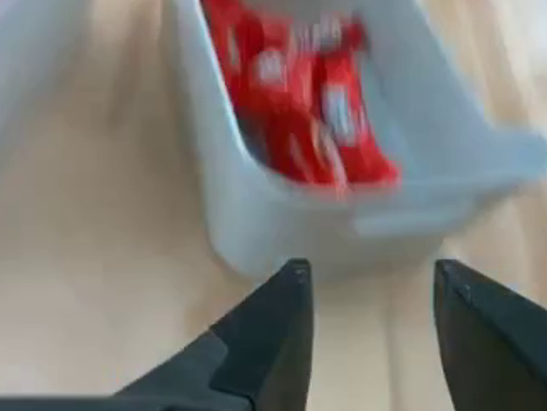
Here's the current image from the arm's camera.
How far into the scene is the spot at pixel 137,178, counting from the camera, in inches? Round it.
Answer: 10 in
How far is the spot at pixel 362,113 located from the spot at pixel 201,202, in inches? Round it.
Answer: 4 in
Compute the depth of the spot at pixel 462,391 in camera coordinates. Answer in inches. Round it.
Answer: 3 in
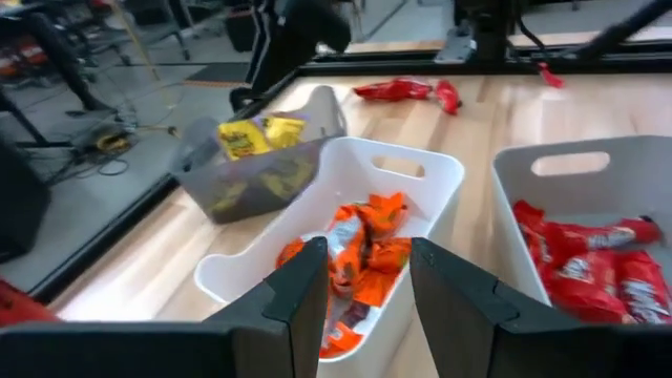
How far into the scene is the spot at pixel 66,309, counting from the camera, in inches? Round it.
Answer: 14 in
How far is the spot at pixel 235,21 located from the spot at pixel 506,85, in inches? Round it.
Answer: 153 in
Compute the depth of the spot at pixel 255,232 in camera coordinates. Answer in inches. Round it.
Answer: 15 in
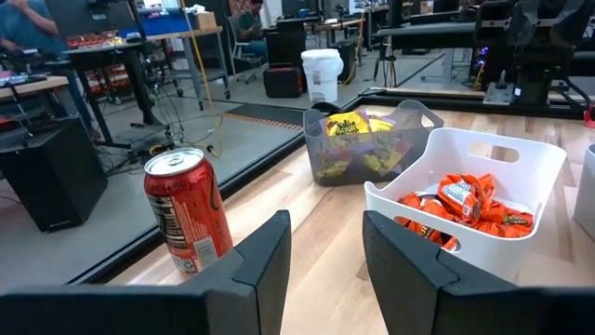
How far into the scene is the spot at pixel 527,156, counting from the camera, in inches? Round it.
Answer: 13 in
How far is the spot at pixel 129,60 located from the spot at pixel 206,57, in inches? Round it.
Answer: 60 in
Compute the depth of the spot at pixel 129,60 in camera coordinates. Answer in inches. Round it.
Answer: 120 in
